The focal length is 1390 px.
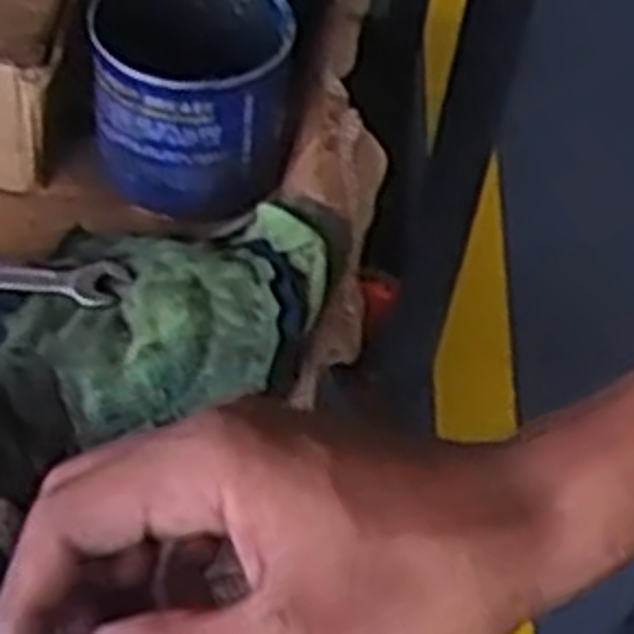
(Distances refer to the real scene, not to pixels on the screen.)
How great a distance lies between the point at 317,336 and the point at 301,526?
0.897 feet

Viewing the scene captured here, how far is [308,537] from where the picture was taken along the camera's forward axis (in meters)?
0.352

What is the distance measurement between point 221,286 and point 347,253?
7.5 cm

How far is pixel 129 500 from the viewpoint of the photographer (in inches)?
14.19

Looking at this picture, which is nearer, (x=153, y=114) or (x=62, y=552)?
(x=62, y=552)

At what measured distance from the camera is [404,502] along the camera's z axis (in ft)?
1.160

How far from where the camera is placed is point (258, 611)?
353 mm

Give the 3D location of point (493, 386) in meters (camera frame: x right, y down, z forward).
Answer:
(0.234, 0.092, 1.850)

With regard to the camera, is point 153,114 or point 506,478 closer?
point 506,478

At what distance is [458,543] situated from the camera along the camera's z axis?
35.6 centimetres

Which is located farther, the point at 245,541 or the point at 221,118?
the point at 221,118

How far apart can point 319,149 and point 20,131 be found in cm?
14.9

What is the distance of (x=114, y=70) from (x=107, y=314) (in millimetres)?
119

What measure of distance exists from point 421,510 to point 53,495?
9.8 centimetres

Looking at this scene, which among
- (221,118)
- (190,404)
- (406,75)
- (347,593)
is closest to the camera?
(347,593)

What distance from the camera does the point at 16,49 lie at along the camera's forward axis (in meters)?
0.677

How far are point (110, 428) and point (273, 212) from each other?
135mm

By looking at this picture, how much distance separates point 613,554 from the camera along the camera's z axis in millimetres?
367

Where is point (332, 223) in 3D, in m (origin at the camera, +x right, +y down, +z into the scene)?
(0.007, -0.046, 0.678)

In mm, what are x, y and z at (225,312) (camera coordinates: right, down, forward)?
(-41, -2, 624)

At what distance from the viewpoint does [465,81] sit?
3.746 feet

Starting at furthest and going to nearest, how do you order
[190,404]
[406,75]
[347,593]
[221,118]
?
[406,75], [221,118], [190,404], [347,593]

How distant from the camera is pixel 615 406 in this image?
37.7 cm
